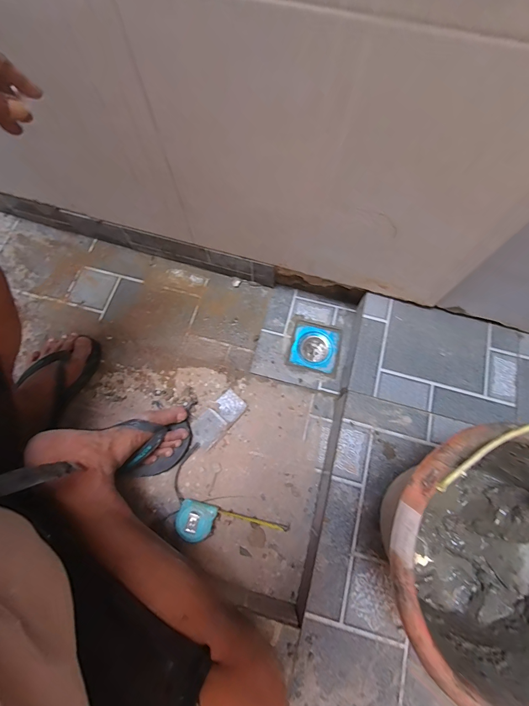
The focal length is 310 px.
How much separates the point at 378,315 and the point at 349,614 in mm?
504

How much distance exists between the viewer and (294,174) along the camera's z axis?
461 millimetres

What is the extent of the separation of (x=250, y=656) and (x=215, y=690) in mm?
55

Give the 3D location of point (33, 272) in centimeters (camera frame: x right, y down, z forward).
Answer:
(-54.0, -18.8, 73.6)

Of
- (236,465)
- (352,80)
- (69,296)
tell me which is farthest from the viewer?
(69,296)

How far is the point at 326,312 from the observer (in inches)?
28.48

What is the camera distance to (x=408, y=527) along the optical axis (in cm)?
34.2

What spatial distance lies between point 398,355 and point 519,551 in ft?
1.088

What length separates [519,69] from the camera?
0.280 m

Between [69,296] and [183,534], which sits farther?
[69,296]

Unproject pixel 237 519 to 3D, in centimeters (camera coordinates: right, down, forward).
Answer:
(-5.1, 31.2, 59.2)

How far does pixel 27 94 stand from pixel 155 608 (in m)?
0.598

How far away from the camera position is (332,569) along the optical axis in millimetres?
496

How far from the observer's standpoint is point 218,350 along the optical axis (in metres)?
0.693

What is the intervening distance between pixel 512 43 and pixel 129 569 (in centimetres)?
66.8

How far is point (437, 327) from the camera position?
62.4cm

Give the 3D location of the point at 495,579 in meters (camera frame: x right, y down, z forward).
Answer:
(0.319, 0.313, 0.436)

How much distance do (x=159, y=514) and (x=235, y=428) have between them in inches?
8.29

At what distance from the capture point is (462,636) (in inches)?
15.36

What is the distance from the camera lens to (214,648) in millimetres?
371

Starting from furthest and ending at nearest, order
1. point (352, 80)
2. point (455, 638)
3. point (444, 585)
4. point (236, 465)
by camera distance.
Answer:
1. point (236, 465)
2. point (444, 585)
3. point (455, 638)
4. point (352, 80)

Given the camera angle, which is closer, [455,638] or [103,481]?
[455,638]
